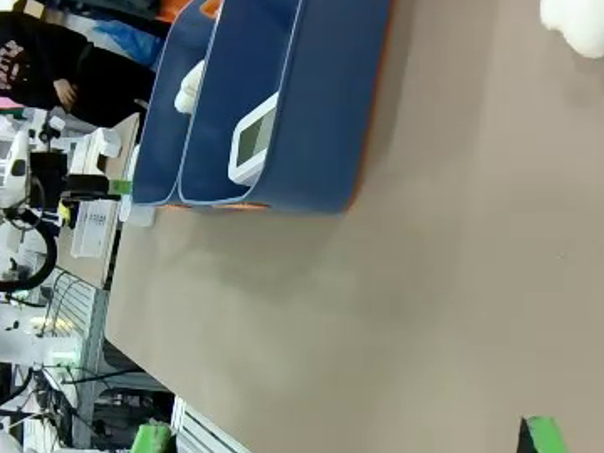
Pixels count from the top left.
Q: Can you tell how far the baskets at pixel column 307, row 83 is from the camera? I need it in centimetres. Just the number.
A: 47.7
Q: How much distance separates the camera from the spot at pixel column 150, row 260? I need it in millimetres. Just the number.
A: 975
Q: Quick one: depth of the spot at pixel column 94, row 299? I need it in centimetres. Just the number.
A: 200.2
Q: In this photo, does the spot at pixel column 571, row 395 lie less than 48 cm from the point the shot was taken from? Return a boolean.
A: true
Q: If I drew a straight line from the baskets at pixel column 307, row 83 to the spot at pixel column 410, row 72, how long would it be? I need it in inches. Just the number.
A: 3.4
